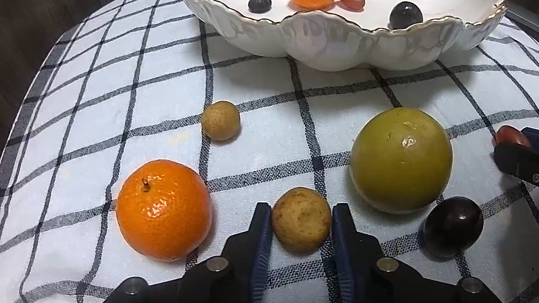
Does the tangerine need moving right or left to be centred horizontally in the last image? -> right
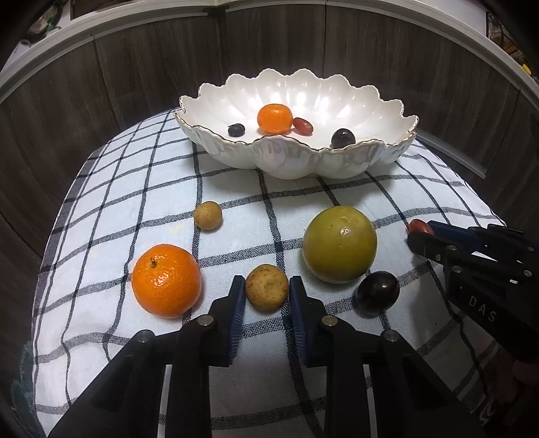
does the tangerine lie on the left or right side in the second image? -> left
